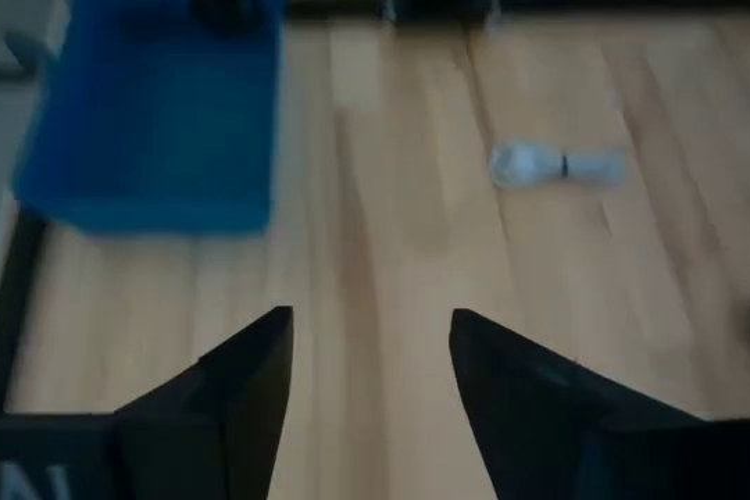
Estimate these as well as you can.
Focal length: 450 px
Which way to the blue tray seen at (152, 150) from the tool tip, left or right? Left
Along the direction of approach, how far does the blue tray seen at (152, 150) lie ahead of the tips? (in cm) 31.7 centimeters
